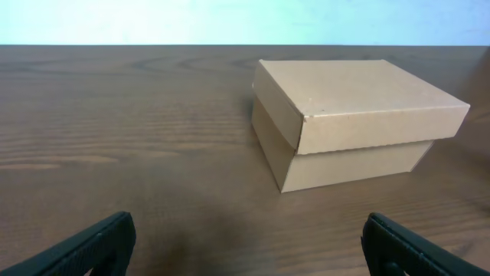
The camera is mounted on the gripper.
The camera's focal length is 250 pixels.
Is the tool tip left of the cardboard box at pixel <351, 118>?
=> Yep.
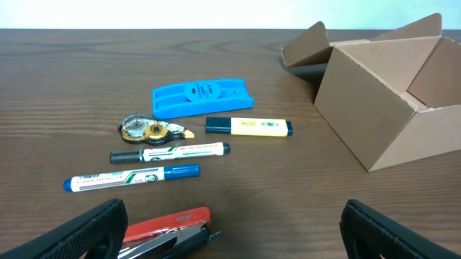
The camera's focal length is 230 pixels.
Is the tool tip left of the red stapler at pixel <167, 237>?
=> Nope.
